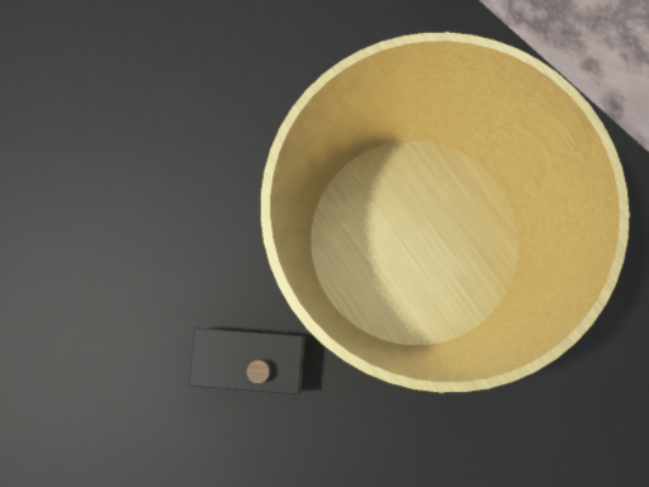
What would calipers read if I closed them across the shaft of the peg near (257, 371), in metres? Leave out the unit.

0.012

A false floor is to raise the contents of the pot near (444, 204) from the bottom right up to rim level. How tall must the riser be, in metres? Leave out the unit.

0.101

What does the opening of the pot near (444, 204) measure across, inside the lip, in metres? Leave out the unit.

0.156

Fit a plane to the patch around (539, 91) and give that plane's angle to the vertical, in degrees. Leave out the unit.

4

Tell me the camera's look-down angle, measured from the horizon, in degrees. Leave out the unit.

81

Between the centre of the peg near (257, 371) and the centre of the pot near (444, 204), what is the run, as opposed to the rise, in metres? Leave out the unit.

0.119

